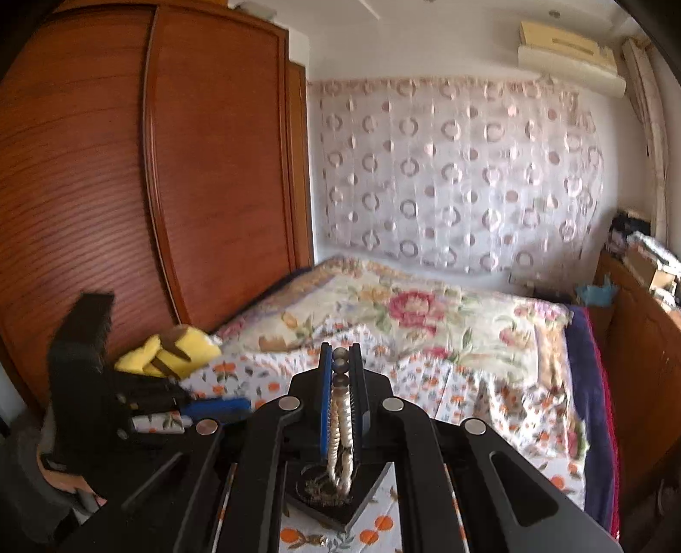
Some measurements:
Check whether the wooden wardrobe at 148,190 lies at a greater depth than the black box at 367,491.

yes

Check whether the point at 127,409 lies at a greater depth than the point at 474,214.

no

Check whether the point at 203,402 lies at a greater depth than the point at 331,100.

no

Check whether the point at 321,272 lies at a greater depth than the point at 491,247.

no

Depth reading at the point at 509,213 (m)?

1.59 meters

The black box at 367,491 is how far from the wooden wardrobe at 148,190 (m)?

0.95 meters

